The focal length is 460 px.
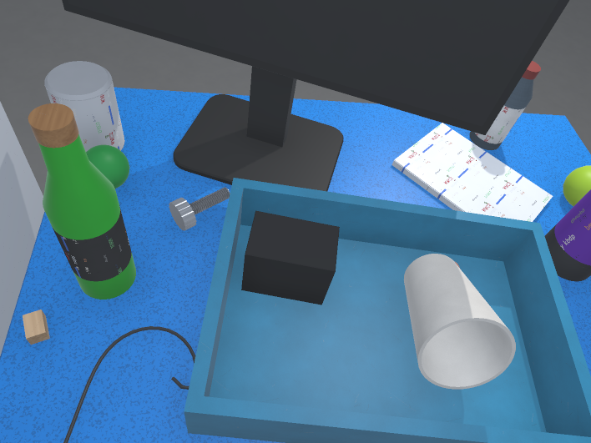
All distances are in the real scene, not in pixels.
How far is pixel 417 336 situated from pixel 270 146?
0.368 meters

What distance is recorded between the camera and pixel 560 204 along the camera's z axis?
0.693 meters

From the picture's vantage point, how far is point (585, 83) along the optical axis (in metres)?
2.092

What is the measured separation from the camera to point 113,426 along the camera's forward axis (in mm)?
431

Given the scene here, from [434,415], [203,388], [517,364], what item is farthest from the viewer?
[517,364]

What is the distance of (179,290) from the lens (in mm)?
521

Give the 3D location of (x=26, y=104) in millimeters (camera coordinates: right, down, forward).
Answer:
(-878, -382, 1506)

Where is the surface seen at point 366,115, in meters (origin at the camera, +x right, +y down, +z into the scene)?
(0.118, -0.177, 0.756)

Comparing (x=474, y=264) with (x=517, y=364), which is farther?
(x=474, y=264)

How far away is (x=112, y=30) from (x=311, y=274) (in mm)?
1729

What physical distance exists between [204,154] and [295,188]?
0.558 ft

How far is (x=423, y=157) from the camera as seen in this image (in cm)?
69.8

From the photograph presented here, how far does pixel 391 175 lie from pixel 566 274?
0.269 metres

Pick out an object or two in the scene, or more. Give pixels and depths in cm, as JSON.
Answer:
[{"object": "bolt", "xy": [188, 211], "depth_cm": 54.6}, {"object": "ball", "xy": [110, 163], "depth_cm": 55.2}, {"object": "monitor", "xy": [333, 41], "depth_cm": 51.0}, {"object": "box", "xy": [290, 258], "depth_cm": 47.2}]

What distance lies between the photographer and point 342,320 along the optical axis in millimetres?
523

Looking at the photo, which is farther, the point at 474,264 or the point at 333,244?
the point at 474,264

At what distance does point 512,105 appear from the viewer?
0.675m

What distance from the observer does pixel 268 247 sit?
47.6cm
